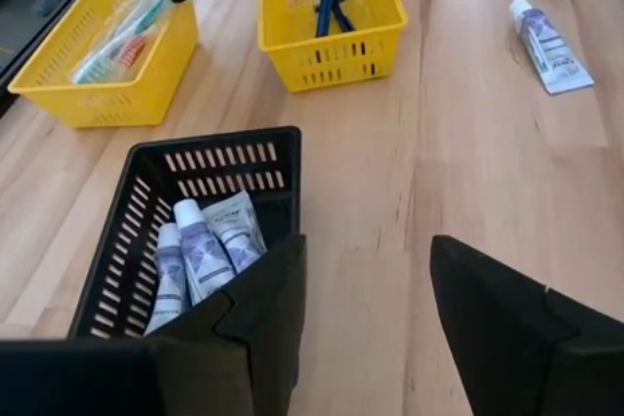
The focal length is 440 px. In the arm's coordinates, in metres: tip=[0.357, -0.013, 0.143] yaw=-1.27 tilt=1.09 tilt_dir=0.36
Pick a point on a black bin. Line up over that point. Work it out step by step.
Black bin: at (141, 227)
Spot straight below the gripper: (385, 414)
Gap right in the picture ≈ -0.143 m
Gap up in the picture ≈ 0.101 m
Picture right, in the arm's axes = (cos(yaw), sin(yaw)) = (cos(-1.27), sin(-1.27)) = (0.296, -0.955)
Picture up, in the arm's axes = (-sin(yaw), cos(yaw)) = (0.955, 0.296)
Move = gap right × picture right + gap up × picture up = -0.143 × (0.296, -0.955) + 0.101 × (0.955, 0.296) = (0.054, 0.166) m
Target = tip + move = (0.357, -0.013) + (0.054, 0.166) = (0.411, 0.153) m
Length of the move = √(0.054² + 0.166²) = 0.175 m
Lined up already (within 0.02 m)? 0.175 ≥ 0.02, so no
